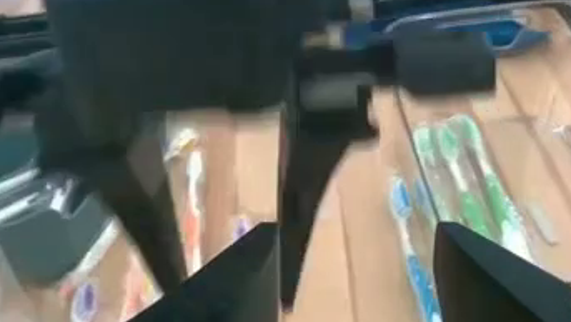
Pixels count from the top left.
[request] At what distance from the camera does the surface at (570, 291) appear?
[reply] roughly 7.2cm
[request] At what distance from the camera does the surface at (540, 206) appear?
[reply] roughly 39.5cm
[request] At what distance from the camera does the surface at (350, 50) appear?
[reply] roughly 17.4cm
